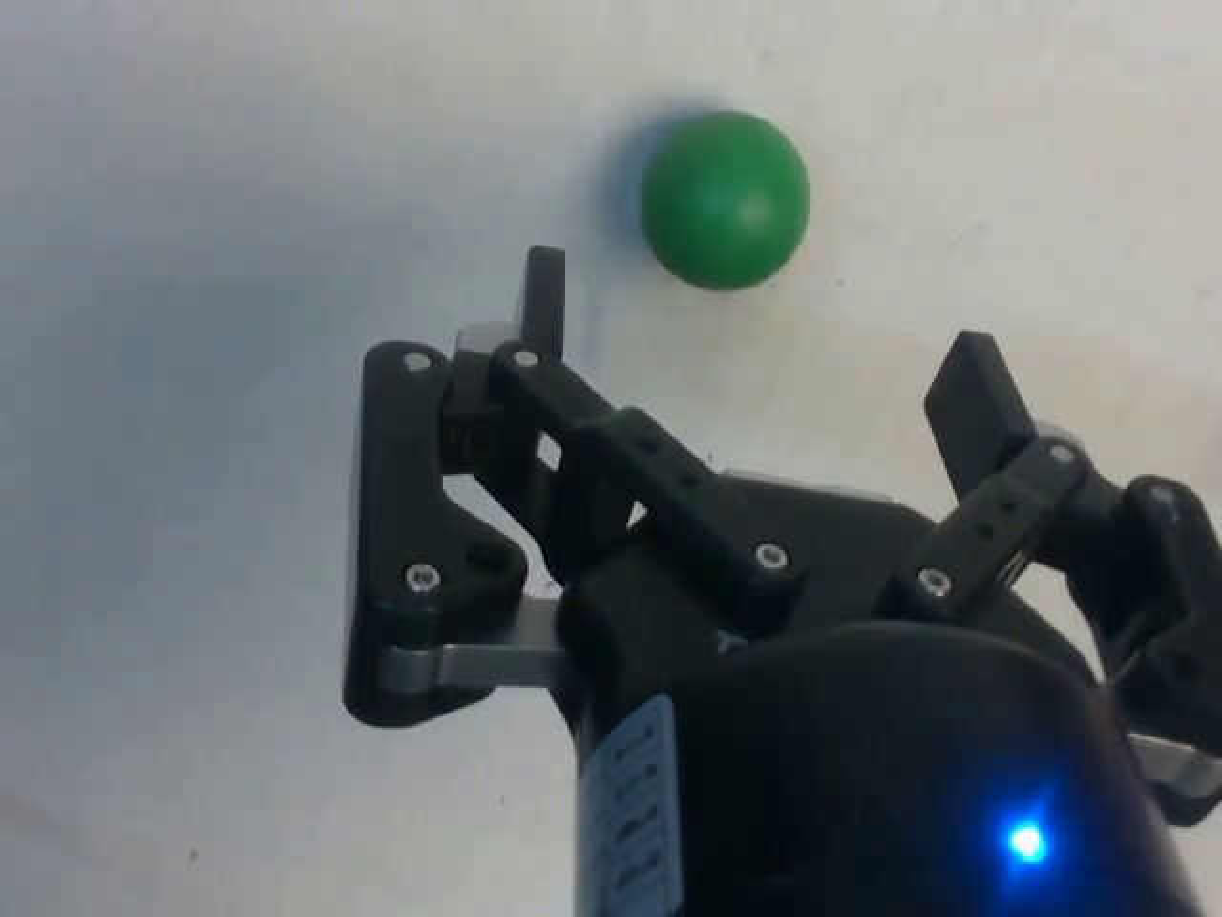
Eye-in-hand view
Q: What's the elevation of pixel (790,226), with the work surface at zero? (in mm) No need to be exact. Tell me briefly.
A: It's 38 mm up.
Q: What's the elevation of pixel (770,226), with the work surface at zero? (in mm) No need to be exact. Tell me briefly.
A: Its height is 41 mm.
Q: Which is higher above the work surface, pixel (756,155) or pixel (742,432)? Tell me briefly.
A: It's pixel (756,155).
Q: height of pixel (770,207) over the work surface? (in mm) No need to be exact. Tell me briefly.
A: It's 40 mm up.
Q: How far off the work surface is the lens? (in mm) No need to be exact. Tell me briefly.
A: The camera is at 299 mm.
